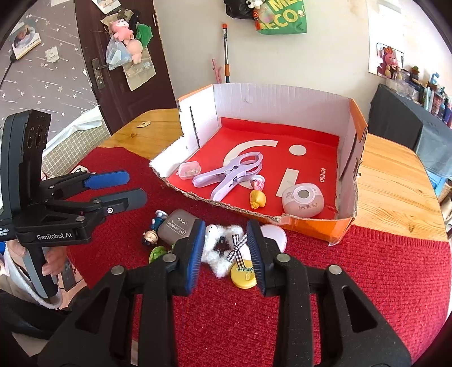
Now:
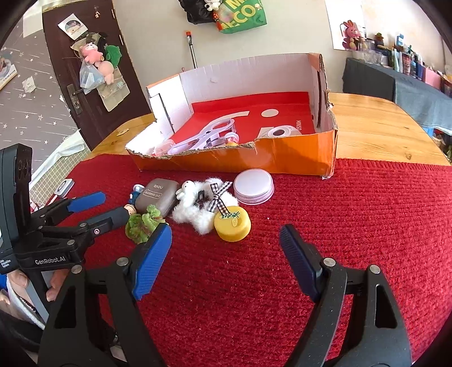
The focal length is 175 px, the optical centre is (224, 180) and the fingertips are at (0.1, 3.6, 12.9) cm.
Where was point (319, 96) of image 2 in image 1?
[350, 154]
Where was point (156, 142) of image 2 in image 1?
[181, 158]
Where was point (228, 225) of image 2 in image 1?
[242, 277]
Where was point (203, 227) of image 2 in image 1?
[220, 272]
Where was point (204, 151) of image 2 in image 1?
[233, 208]
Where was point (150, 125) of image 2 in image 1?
[176, 139]
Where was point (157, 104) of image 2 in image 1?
[187, 118]
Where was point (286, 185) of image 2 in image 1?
[296, 244]
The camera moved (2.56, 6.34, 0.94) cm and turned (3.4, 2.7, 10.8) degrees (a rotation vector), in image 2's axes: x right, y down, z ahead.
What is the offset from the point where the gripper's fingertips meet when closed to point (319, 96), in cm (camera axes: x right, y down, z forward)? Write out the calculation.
Same point in image 1: (350, 154)
Lens distortion: too large to triangulate
Estimated depth ≈ 20.1 cm
Right of the camera ≈ 13.5 cm
Down from the camera ≈ -11.9 cm
From the fingertips = (right, down, depth) - fingertips = (13.5, -11.9, 20.1) - (0.1, 3.6, 12.9) = (13.4, -15.5, 7.2) cm
Between the fingers? no
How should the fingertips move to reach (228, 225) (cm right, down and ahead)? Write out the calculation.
Same point in image 1: (242, 277)
Lens distortion: too large to triangulate
Estimated depth ≈ 13.7 cm
Right of the camera = (x - centre x) × depth / focal length = (228 - 224) × 13.7 / 175 = 0.3 cm
Down from the camera = (y - centre y) × depth / focal length = (225 - 180) × 13.7 / 175 = 3.5 cm
From the fingertips = (right, down, depth) - fingertips = (0.3, 3.5, 13.7) - (0.1, 3.6, 12.9) = (0.2, -0.1, 0.8) cm
Between the fingers? maybe
